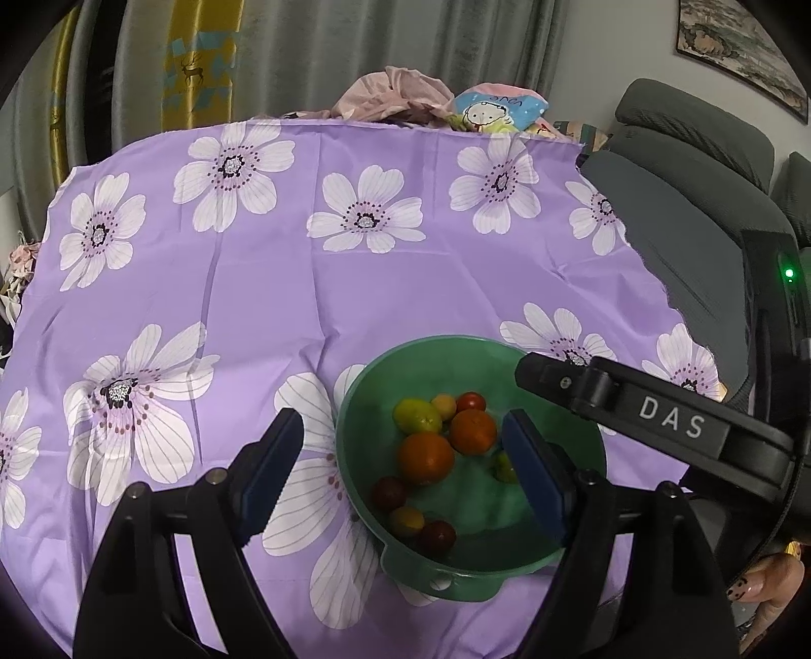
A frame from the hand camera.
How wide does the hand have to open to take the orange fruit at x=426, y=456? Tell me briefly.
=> Around 4.4 cm, I'd say.
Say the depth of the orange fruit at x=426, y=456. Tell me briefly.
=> Approximately 22.2 cm.
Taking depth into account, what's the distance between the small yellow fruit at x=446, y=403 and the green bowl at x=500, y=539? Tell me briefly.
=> Around 13.7 cm.
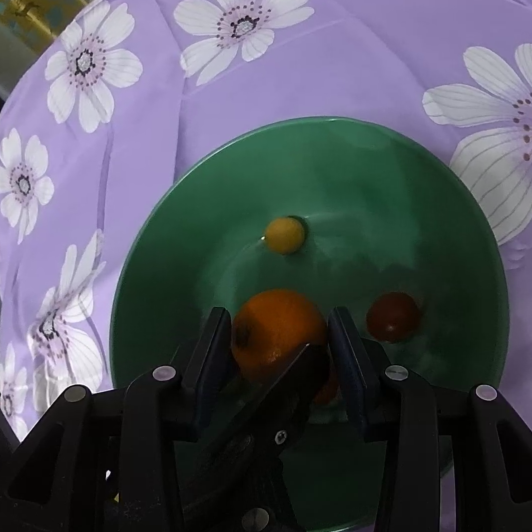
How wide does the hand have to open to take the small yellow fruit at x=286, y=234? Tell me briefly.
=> Around 2.7 cm, I'd say.
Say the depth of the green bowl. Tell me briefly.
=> Approximately 16.7 cm.
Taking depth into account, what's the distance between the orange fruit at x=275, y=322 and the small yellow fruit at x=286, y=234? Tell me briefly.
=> Around 9.5 cm.
